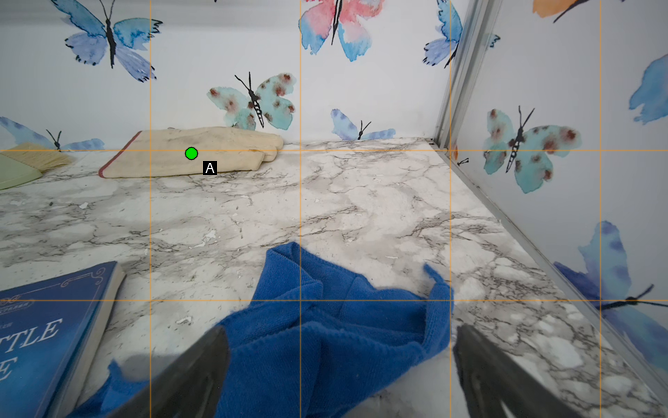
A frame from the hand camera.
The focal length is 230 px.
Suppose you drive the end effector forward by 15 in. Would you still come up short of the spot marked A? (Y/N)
N
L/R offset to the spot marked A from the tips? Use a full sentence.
Lining my fingers up with the spot marked A takes a sideways move of 8.9 in left.
